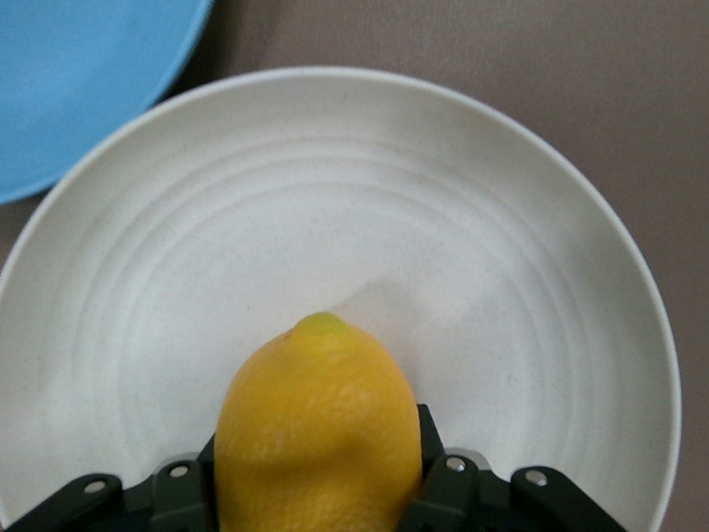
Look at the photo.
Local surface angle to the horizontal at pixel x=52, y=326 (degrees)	41°
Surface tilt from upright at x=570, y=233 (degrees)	65°
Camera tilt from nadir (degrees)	6°
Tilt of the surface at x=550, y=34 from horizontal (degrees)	0°
